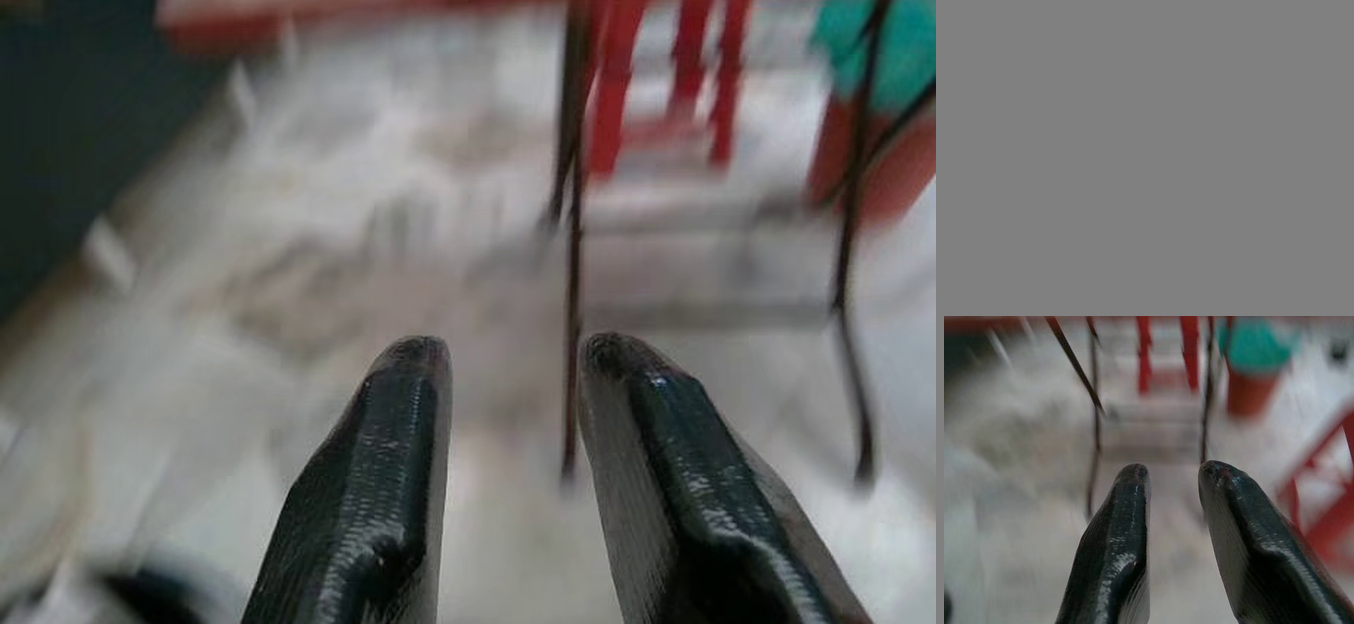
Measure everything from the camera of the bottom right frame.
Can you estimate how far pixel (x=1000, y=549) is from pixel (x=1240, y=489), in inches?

~40.6 in.

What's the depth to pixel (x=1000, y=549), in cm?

~90.7 cm.

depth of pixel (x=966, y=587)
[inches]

~33.6 in.

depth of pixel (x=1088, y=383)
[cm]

~73.1 cm.

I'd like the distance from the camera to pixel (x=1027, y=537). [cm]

~92.3 cm.

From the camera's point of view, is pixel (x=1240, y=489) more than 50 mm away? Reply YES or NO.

YES.

